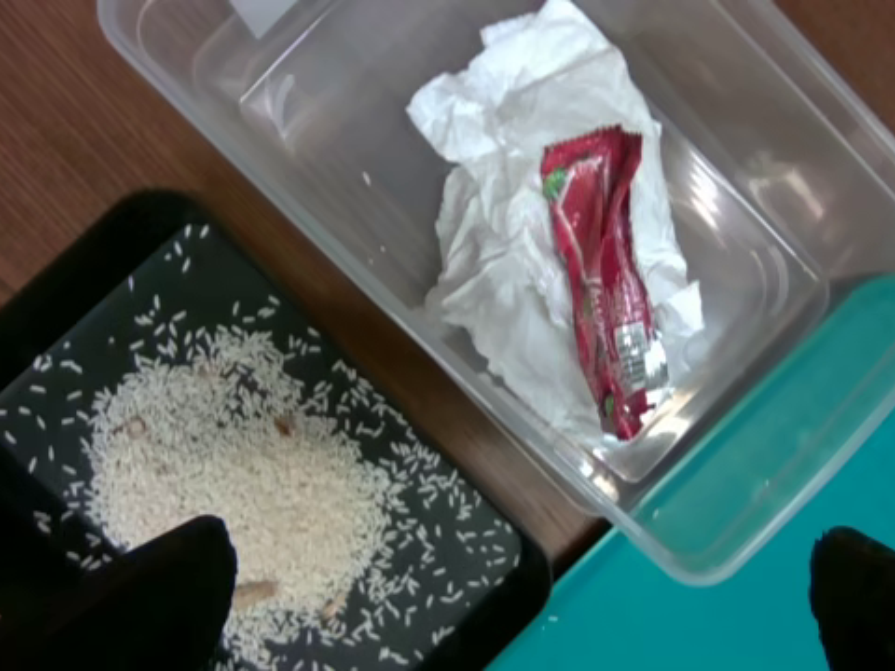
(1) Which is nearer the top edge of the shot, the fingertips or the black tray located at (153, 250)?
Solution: The black tray located at (153, 250) is nearer the top of the shot than the fingertips.
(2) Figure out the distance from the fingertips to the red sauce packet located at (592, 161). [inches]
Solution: 8 inches.
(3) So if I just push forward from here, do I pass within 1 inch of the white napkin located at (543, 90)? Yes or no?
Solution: No.
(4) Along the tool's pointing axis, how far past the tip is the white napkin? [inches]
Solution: 9 inches.
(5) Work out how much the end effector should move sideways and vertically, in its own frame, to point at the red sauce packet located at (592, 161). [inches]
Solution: 1 inch to the right, 1 inch up.
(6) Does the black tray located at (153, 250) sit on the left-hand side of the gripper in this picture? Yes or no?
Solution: Yes.
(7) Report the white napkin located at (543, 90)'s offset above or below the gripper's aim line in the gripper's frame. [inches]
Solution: Go 2 inches up.
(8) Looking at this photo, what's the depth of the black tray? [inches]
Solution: 12 inches.
